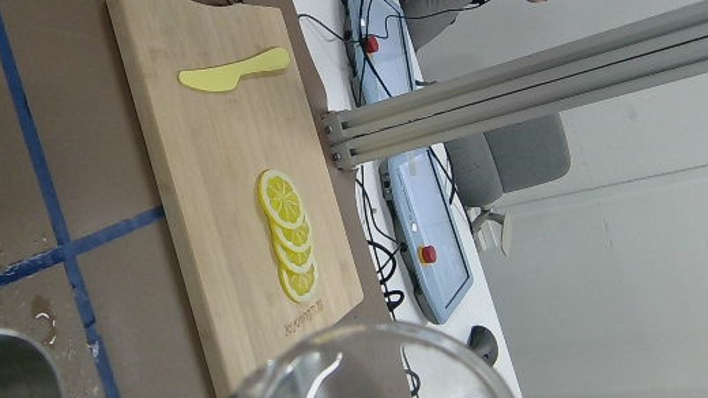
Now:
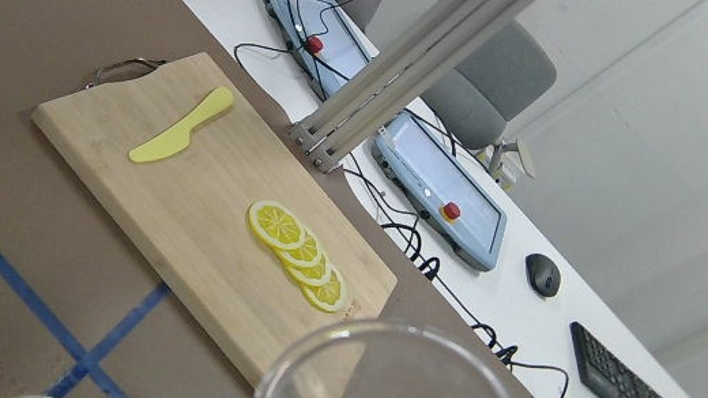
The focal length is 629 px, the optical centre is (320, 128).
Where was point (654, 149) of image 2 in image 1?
[625, 277]
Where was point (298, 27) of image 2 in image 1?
[363, 22]
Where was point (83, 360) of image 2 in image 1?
[64, 247]
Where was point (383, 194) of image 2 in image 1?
[374, 211]
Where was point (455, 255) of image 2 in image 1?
[413, 296]
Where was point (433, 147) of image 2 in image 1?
[435, 188]
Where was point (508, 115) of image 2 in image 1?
[508, 187]
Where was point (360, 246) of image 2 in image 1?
[344, 250]
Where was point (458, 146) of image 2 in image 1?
[456, 196]
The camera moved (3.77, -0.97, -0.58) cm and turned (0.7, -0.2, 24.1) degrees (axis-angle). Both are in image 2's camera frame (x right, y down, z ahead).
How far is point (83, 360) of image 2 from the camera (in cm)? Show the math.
Same point in image 1: (64, 247)
Lens distortion: small
With the camera's turn undone = (64, 247) rotated by (-0.7, 0.2, -24.1) degrees = (138, 349)
Shift in x = 138 − 83 = 55 px
Pixels from centre = 138 − 320 = -182 px
Depth = (focal length × move right − pixels from centre × move ahead) / shift = (629 × 3.77 − (-182) × (-0.58)) / 55 = (2371.33 − 105.56) / 55 = 2265.77 / 55 = 41.2 cm
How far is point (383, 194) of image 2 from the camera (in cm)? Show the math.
Same point in image 1: (374, 211)
Lens distortion: small
With the camera's turn undone = (374, 211) rotated by (-0.7, 0.2, -24.1) degrees = (407, 189)
Shift in x = 407 − 383 = 24 px
Pixels from centre = 407 − 320 = 87 px
Depth = (focal length × move right − pixels from centre × move ahead) / shift = (629 × 3.77 − 87 × (-0.58)) / 24 = (2371.33 − (-50.46)) / 24 = 2421.79 / 24 = 100.9 cm
